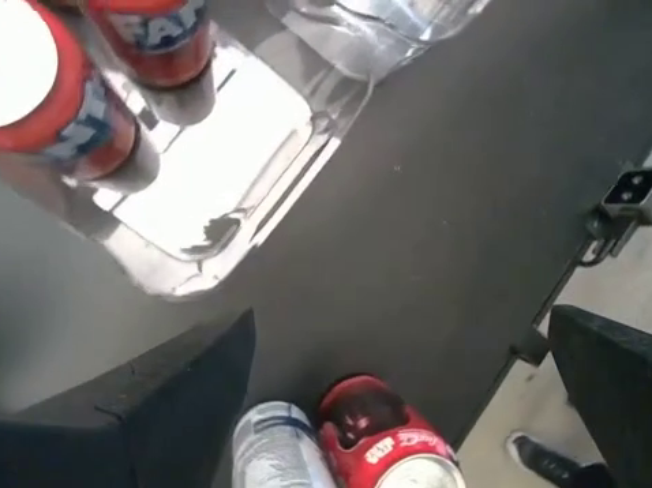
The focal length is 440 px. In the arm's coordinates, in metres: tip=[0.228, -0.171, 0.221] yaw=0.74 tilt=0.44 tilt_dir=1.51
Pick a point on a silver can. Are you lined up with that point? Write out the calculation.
Silver can: pixel (277, 447)
Going straight down, the gripper lands at: (276, 261)
Error right in the picture ≈ -0.012 m
Error up in the picture ≈ -0.100 m
Picture right, in the arm's axes = (cos(yaw), sin(yaw)) = (cos(0.74), sin(0.74)) = (0.738, 0.674)
Picture up, in the arm's axes = (-sin(yaw), cos(yaw)) = (-0.674, 0.738)
Move = error right × picture right + error up × picture up = -0.012 × (0.738, 0.674) + (-0.100) × (-0.674, 0.738) = (0.059, -0.082) m
Target = tip + move = (0.228, -0.171) + (0.059, -0.082) = (0.287, -0.253) m
Distance to move = √(0.059² + (-0.082)²) = 0.101 m
Lined up (within 0.02 m)? 0.101 ≥ 0.02, so no
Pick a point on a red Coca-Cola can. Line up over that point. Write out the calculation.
Red Coca-Cola can: pixel (383, 436)
Going straight down, the gripper lands at: (276, 261)
Error right in the picture ≈ 0.042 m
Error up in the picture ≈ -0.089 m
Picture right, in the arm's axes = (cos(yaw), sin(yaw)) = (cos(0.74), sin(0.74)) = (0.738, 0.674)
Picture up, in the arm's axes = (-sin(yaw), cos(yaw)) = (-0.674, 0.738)
Move = error right × picture right + error up × picture up = 0.042 × (0.738, 0.674) + (-0.089) × (-0.674, 0.738) = (0.091, -0.037) m
Target = tip + move = (0.228, -0.171) + (0.091, -0.037) = (0.319, -0.208) m
Distance to move = √(0.091² + (-0.037)²) = 0.098 m
Already lined up (within 0.02 m)? 0.098 ≥ 0.02, so no
